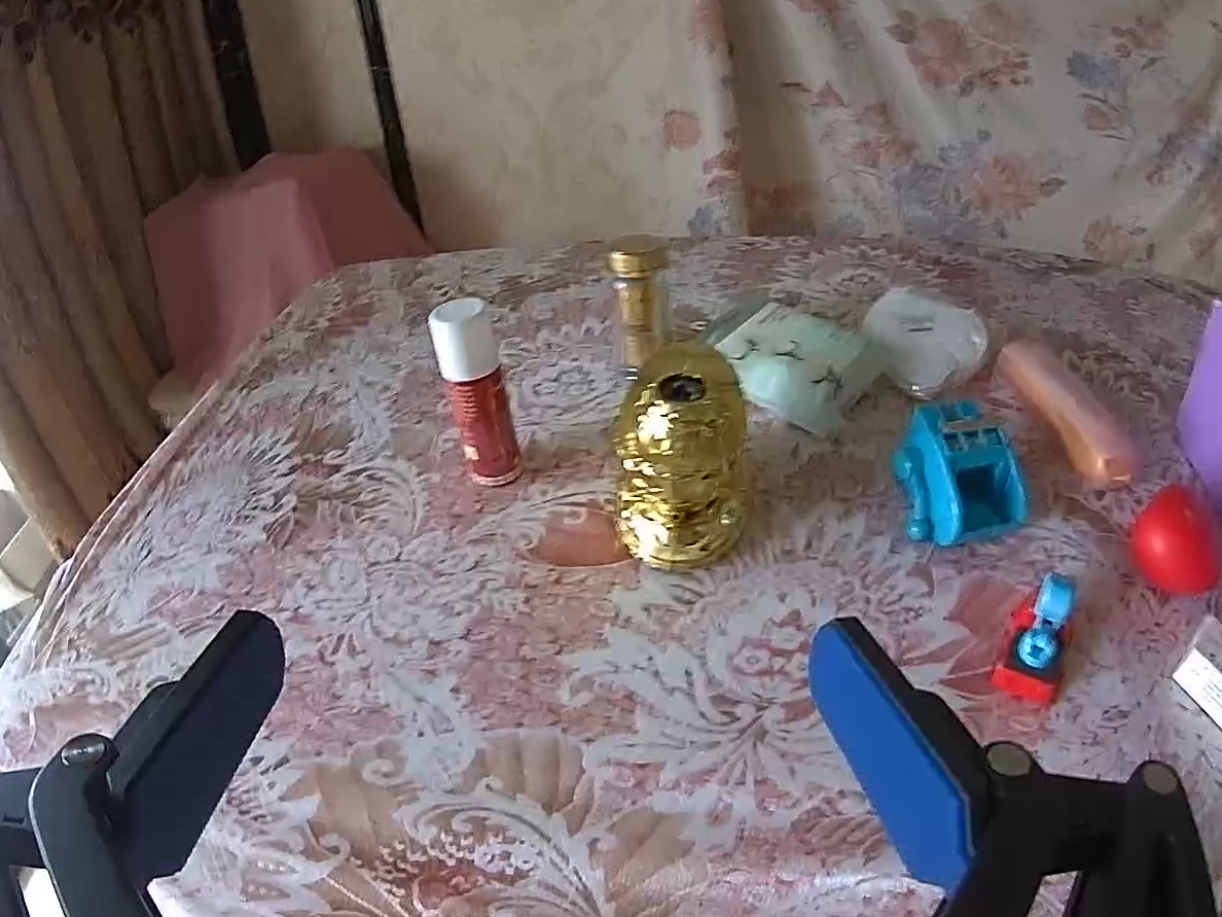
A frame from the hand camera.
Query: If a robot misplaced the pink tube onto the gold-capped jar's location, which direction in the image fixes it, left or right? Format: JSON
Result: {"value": "right"}
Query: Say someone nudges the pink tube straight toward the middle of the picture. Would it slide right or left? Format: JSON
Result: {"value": "left"}
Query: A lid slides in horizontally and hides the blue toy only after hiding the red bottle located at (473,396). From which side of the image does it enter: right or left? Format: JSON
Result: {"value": "left"}
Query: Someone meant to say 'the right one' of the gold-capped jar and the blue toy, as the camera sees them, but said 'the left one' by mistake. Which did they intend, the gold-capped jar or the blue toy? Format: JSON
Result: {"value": "the blue toy"}
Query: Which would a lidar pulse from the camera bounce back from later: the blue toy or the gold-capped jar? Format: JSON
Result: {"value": "the gold-capped jar"}
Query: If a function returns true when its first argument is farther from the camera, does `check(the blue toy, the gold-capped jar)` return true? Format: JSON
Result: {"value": "no"}
